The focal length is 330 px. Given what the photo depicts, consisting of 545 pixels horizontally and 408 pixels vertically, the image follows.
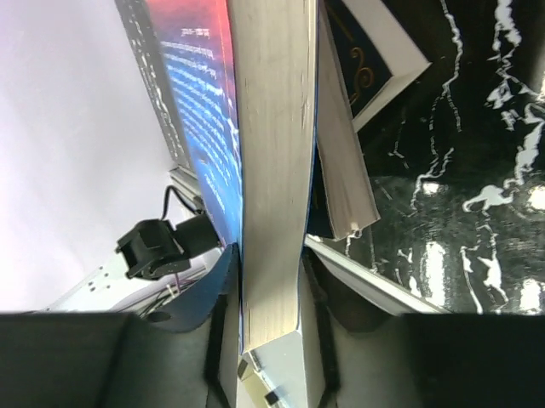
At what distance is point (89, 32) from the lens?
0.655m

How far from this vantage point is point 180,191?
0.784 m

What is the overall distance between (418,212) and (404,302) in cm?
7.4

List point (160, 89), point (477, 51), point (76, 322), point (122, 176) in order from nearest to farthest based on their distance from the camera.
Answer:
point (76, 322)
point (477, 51)
point (160, 89)
point (122, 176)

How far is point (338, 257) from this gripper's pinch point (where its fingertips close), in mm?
134

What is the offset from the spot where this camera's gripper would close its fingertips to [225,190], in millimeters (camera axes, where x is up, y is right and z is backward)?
(27, -21, 0)

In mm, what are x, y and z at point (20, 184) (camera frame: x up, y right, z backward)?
(46, -516, -666)

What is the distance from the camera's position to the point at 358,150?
15.1 cm

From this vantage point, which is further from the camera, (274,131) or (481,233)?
(481,233)

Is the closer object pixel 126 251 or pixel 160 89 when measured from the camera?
pixel 126 251

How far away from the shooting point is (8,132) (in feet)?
2.078

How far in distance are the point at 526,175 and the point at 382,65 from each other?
0.260 ft

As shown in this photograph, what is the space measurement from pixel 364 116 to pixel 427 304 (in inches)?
4.67

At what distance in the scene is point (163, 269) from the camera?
0.495 metres

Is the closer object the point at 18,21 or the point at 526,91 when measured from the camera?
the point at 526,91

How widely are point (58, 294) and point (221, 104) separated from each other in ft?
2.758

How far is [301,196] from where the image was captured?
119 millimetres

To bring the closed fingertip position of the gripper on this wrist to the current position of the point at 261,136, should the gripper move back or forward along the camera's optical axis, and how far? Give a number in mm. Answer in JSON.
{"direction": "back", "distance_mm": 44}

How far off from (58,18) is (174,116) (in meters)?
0.327

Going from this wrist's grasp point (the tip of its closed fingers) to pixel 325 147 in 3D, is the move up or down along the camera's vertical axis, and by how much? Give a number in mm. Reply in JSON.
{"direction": "up", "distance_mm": 45}

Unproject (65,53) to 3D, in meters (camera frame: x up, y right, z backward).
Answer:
(0.301, -0.411, -0.645)

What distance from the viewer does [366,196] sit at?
156 mm

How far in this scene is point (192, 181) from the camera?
64.3cm

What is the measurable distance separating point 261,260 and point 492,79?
0.355ft

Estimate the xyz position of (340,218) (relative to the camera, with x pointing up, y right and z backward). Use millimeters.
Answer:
(-5, 30, -155)

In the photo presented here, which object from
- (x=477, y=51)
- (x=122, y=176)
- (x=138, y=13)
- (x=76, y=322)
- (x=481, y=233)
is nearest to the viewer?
(x=76, y=322)

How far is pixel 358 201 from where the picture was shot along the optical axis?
0.508ft
